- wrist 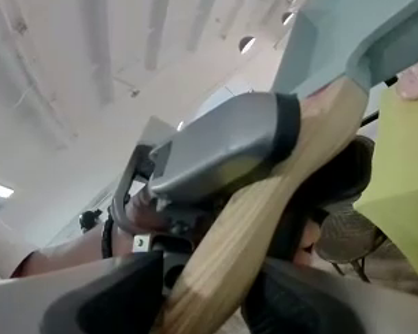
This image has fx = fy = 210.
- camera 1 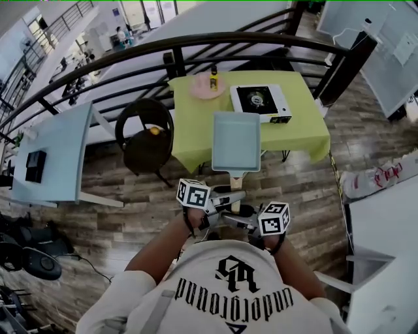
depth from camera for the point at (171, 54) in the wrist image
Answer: 16.4 feet.
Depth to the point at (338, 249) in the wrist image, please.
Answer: 2.6 feet.
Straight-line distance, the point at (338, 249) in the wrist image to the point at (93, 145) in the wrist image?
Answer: 14.8 feet.
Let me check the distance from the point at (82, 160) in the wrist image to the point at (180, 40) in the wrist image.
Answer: 12.3 feet.
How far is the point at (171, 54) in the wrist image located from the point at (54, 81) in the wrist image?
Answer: 10.6 feet.
